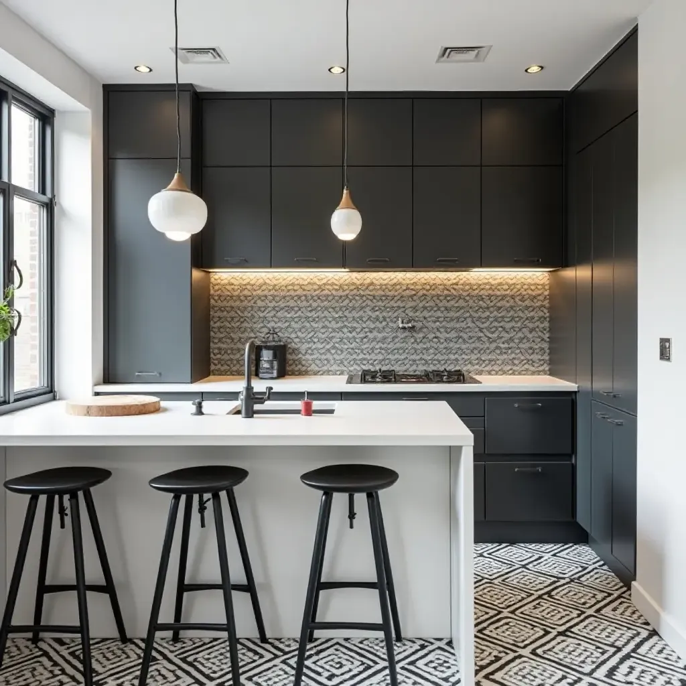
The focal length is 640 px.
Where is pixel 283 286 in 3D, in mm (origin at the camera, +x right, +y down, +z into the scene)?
(-426, -407, 4574)

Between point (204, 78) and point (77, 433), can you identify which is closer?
point (77, 433)

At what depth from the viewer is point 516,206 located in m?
4.12

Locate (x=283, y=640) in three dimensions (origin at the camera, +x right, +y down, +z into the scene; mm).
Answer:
(-252, 1253, 2678)

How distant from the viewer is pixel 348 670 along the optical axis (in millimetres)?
2459

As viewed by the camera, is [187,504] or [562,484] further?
[562,484]

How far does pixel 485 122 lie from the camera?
4117 mm

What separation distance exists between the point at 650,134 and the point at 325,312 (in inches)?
94.4

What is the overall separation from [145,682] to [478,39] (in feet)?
10.9

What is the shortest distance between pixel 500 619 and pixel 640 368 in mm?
1320

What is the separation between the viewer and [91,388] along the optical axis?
12.7ft

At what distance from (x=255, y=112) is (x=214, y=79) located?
34 cm

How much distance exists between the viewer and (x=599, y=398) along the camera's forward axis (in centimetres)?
351

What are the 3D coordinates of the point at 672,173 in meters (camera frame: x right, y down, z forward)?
(1.37, -0.71, 2.65)

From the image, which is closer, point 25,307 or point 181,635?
point 181,635

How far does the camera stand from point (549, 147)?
4.11m

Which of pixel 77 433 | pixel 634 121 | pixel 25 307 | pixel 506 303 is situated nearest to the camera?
pixel 77 433

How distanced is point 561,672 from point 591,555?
4.57 ft

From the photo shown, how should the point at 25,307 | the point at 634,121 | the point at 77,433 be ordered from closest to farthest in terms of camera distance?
the point at 77,433 → the point at 634,121 → the point at 25,307

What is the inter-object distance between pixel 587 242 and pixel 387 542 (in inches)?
84.0

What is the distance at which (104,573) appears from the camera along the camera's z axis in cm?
257

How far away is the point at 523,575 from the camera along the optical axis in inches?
134

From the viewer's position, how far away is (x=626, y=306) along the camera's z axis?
3123mm
